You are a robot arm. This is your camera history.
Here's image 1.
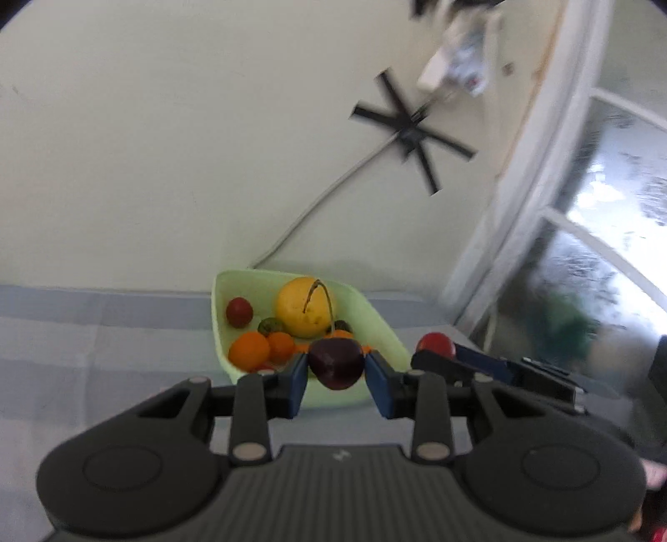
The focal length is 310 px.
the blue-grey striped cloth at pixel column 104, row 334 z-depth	0.232 metres
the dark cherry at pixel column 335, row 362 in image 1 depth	0.141 metres
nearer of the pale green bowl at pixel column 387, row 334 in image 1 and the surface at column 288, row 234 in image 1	the pale green bowl at pixel column 387, row 334 in image 1
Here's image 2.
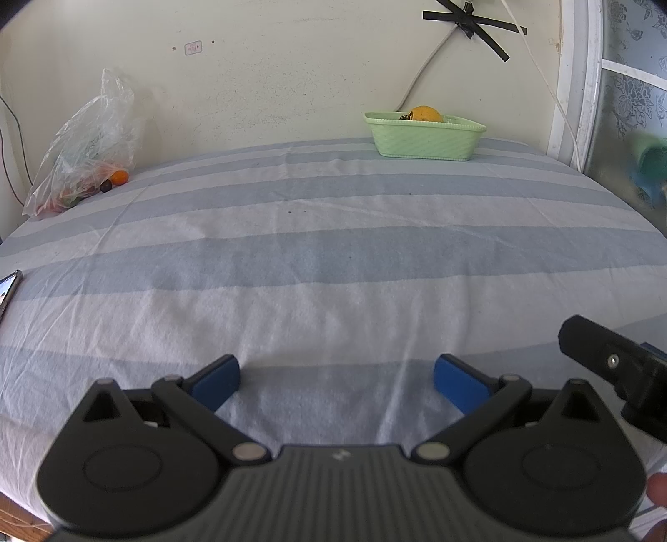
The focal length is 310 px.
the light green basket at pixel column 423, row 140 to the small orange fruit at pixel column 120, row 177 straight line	0.502 metres
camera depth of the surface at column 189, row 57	0.399 metres
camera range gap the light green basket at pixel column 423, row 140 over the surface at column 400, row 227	0.128 metres
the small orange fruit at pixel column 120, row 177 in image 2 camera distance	0.422 metres
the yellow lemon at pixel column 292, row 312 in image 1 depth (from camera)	0.311 metres
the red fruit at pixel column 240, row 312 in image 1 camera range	0.308 metres
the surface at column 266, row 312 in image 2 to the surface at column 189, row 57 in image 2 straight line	0.532 metres
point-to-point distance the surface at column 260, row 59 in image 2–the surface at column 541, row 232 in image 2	0.513 metres
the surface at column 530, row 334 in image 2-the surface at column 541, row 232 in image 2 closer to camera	the surface at column 530, row 334 in image 2
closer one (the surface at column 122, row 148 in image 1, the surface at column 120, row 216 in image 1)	the surface at column 122, row 148 in image 1
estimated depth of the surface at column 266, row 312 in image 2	0.182 metres
